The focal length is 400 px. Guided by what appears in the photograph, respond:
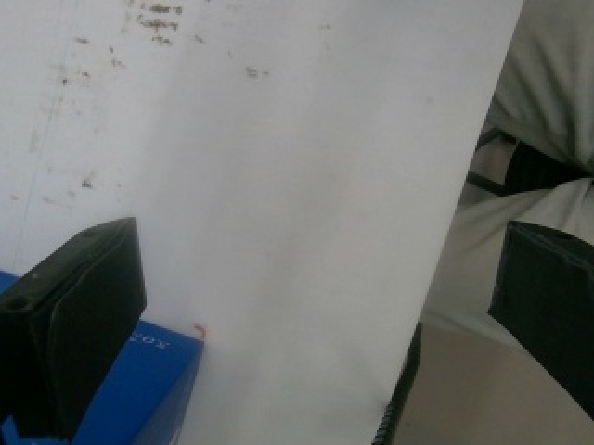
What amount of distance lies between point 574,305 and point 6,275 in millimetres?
341

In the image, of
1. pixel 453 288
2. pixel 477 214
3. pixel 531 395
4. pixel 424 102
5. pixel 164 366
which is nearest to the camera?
pixel 164 366

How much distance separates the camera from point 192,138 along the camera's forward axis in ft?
0.934

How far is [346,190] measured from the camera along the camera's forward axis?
0.933 ft

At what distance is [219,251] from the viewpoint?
0.948 feet

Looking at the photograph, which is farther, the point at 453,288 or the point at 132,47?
the point at 453,288

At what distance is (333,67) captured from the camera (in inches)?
11.02

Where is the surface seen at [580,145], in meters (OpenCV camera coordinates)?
(0.300, -0.082, 0.438)

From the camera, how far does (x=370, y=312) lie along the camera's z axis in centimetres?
28.9

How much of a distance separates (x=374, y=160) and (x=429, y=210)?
5.2cm

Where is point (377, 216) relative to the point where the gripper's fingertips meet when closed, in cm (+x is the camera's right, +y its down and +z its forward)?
(5.2, -1.2, 17.1)

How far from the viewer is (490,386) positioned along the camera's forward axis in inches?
38.09

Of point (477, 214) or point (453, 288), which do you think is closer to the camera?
point (453, 288)

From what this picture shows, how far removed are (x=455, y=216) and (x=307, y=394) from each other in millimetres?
262

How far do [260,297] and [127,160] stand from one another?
139 millimetres

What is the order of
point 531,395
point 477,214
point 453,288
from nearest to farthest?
point 453,288 → point 477,214 → point 531,395

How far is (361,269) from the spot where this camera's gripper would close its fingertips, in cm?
18.0

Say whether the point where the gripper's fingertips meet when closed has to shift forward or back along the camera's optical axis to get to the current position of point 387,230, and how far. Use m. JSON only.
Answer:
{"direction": "forward", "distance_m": 0.171}

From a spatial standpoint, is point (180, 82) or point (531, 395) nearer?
point (180, 82)

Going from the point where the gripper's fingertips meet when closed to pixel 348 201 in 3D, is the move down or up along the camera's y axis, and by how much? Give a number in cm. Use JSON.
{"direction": "up", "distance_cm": 2.3}

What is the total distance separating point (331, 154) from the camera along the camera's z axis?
283mm

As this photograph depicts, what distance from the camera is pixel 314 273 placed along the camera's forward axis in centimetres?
28.8

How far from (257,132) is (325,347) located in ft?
0.530

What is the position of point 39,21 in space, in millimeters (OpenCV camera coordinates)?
(-187, -147, 283)

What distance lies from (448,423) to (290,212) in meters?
0.920

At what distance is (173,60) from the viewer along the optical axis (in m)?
0.282

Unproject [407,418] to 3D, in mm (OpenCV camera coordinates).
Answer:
(264, 470, 973)
